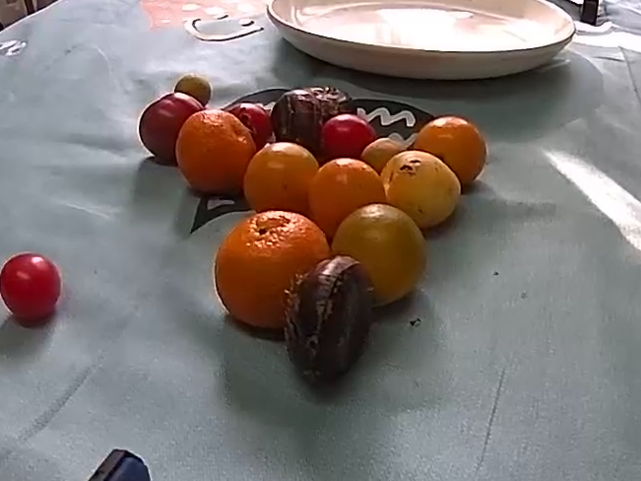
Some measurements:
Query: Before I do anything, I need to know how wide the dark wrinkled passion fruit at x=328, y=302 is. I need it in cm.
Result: The dark wrinkled passion fruit at x=328, y=302: about 2.9 cm.
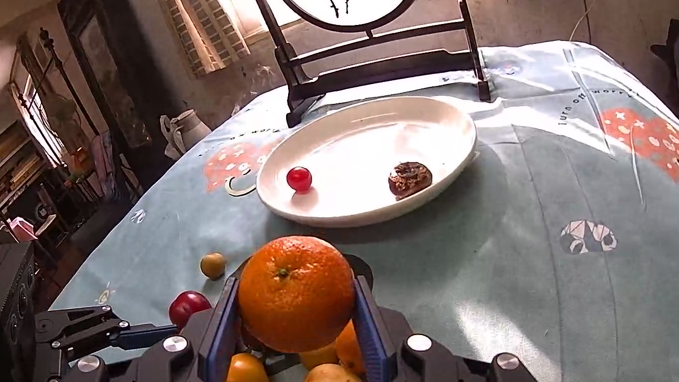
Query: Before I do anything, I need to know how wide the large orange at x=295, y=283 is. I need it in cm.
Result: The large orange at x=295, y=283: about 4.1 cm.
